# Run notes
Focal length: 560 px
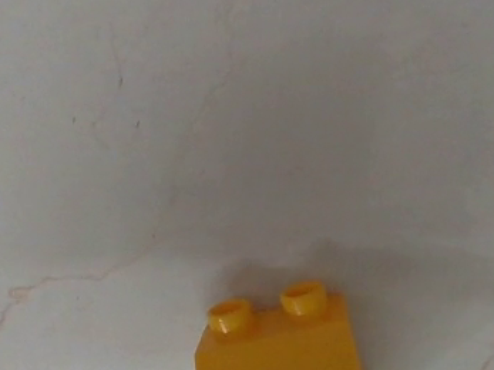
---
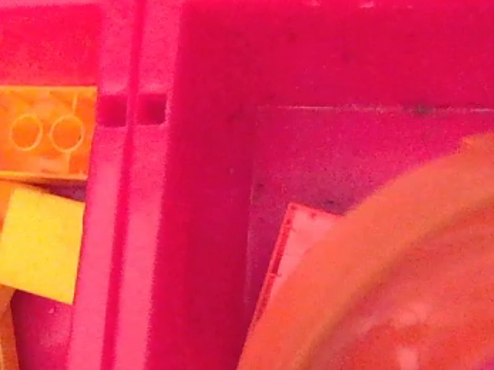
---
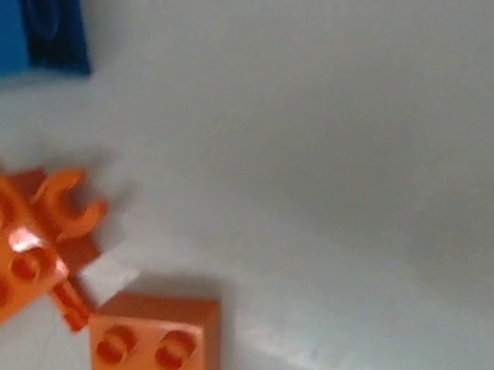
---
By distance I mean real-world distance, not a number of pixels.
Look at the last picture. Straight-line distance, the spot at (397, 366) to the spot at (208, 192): 2.8 in.
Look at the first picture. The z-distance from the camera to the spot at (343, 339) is 4.1 in.
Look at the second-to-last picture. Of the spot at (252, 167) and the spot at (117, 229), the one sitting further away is the spot at (252, 167).
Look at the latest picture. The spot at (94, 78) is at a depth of 6.1 in.
